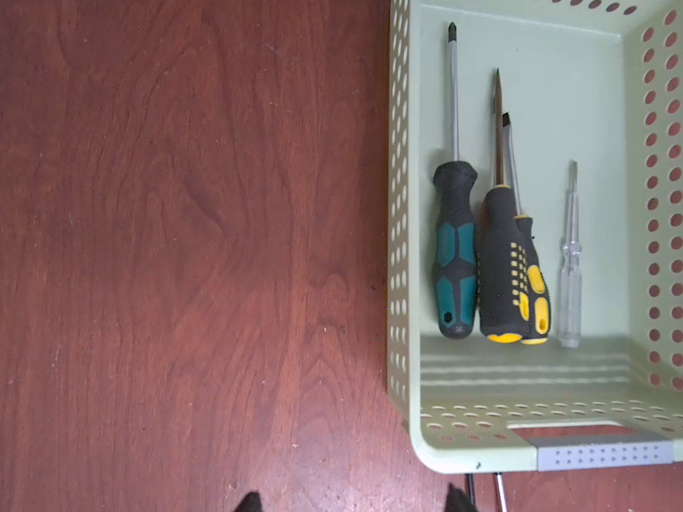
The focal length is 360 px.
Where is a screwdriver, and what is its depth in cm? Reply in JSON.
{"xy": [457, 175], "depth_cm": 24.2}
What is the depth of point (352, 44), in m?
0.261
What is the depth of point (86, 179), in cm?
23.1
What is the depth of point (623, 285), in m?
0.284
